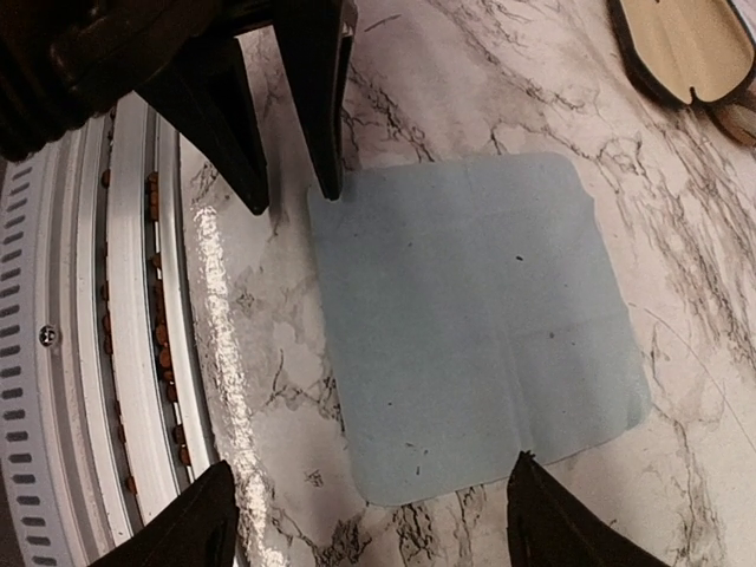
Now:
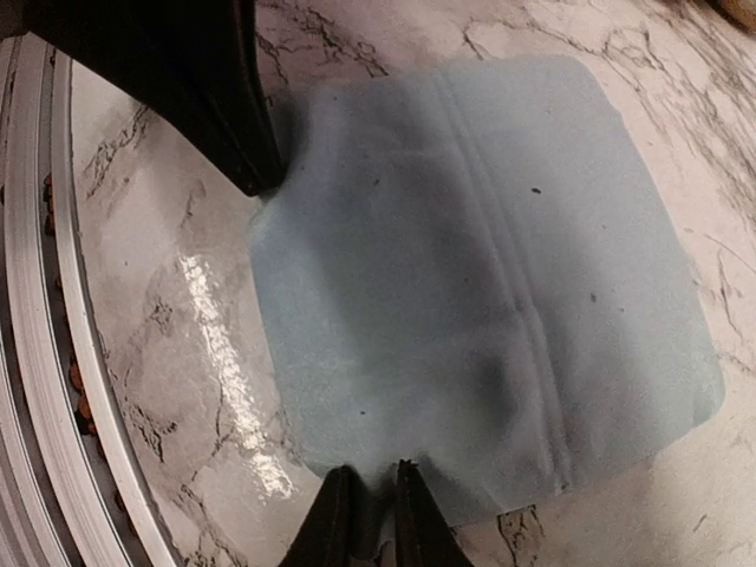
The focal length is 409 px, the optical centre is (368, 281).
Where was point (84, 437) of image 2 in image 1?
[159, 381]
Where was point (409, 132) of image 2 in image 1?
[438, 205]
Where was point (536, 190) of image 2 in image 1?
[520, 258]
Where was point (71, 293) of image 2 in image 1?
[167, 271]
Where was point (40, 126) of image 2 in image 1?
[147, 131]
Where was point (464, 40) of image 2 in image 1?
[491, 138]
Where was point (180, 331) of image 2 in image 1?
[257, 314]
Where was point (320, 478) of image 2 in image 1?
[340, 430]
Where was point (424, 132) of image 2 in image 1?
[449, 207]
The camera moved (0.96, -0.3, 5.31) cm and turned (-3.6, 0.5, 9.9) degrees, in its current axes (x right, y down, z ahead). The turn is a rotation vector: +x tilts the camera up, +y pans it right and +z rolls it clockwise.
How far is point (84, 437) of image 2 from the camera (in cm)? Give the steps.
Match in image 1: (159, 381)
Lens distortion: too large to triangulate
Depth by eye: about 10.4 cm
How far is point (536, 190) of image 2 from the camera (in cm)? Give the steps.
Match in image 1: (520, 258)
Lens distortion: too large to triangulate
Depth by eye: about 11.5 cm
